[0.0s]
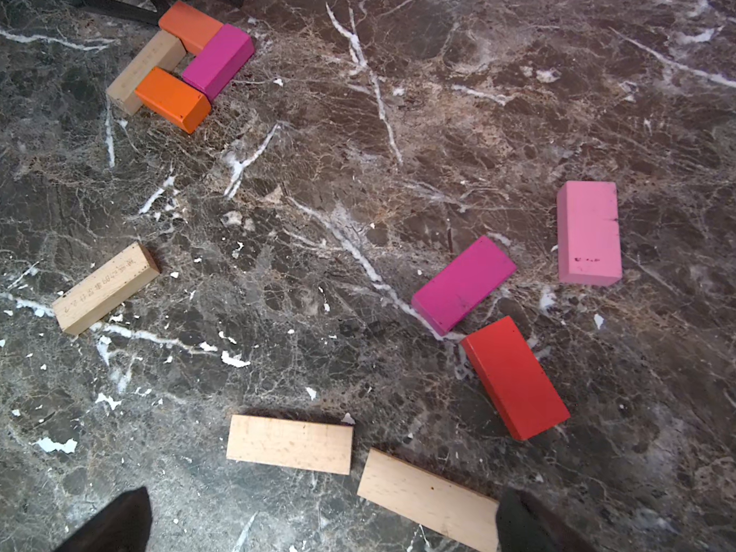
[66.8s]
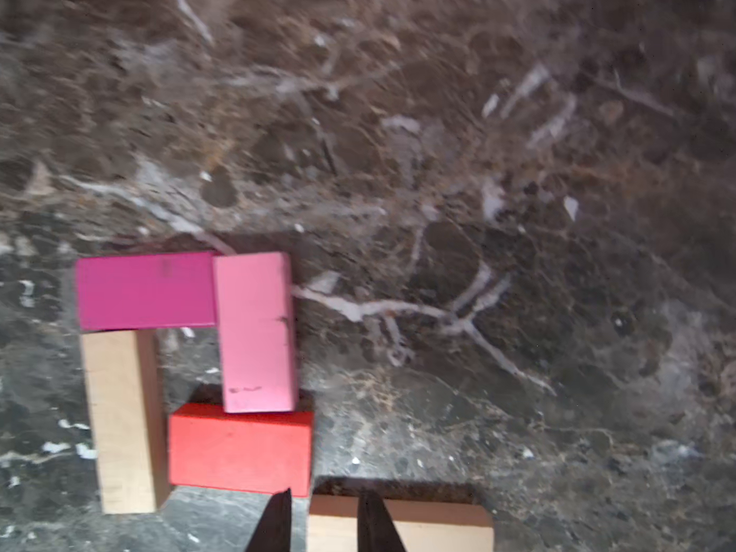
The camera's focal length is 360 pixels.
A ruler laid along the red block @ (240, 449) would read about 6.1 centimetres.
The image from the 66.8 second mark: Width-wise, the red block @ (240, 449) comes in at 3.1 centimetres.
